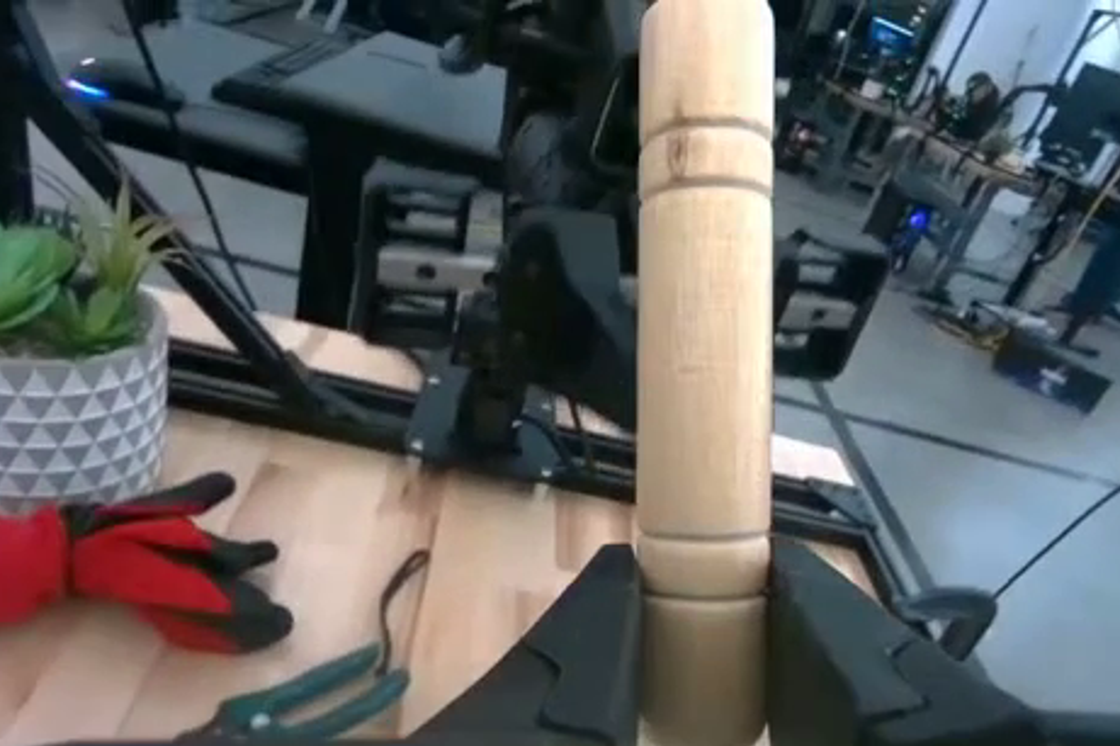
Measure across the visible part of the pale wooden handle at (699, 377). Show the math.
Actual span ≈ 1.7 cm
Endpoints: (640, 377), (771, 378)
Span in pixels = √((771 − 640)² + (378 − 377)²) = 131 px
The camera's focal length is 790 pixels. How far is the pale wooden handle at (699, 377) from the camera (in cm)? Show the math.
Distance = focal length × actual span / span in pixels = 790 × 1.7 / 131 = 10.3 cm
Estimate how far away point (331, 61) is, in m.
1.122
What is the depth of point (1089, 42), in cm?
495.0
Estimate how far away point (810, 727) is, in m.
0.075
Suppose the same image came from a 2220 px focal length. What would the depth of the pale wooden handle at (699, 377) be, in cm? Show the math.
Distance = focal length × actual span / span in pixels = 2220 × 1.7 / 131 = 28.8 cm
